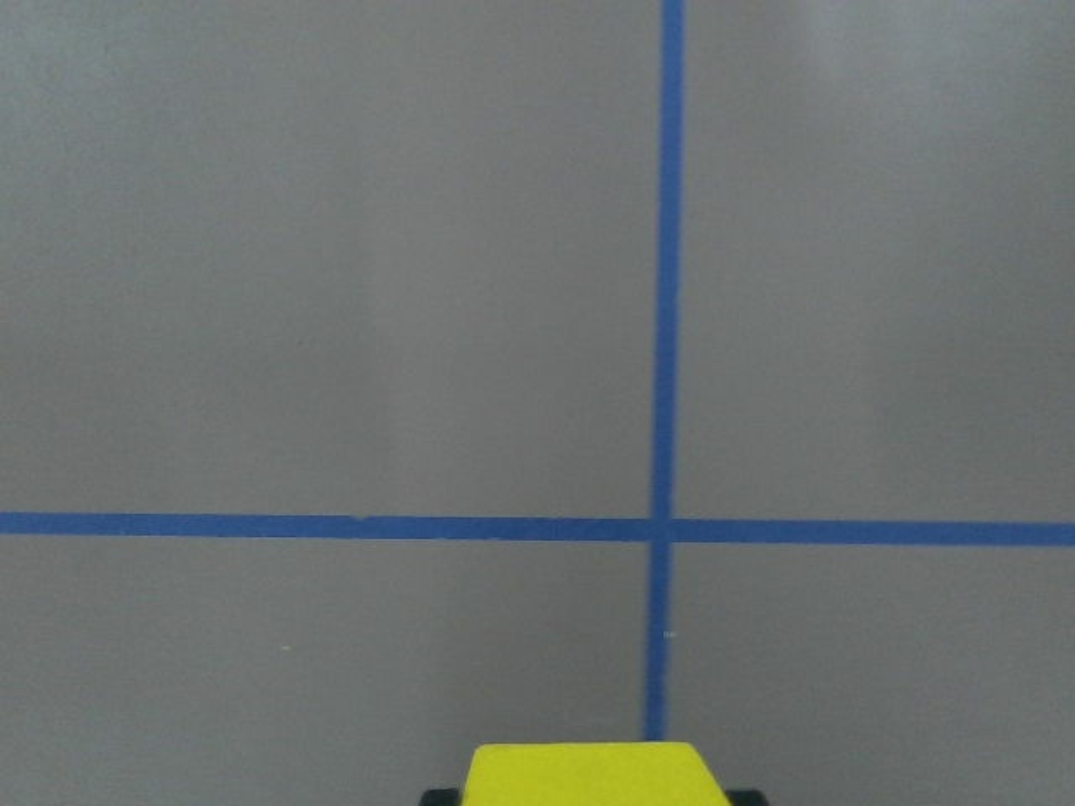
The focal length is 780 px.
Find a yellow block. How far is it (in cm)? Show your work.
Position in the image: (622, 773)
Edge pixels: (469, 774), (709, 774)
Size in pixels = 709 − 469 = 240 px
Physical size ≈ 4.8 cm
Depth = focal length × physical size ÷ size in pixels = 780 × 4.8 ÷ 240 = 15.6 cm
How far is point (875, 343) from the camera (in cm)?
35.7
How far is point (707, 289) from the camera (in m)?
0.360
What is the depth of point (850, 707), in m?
0.350
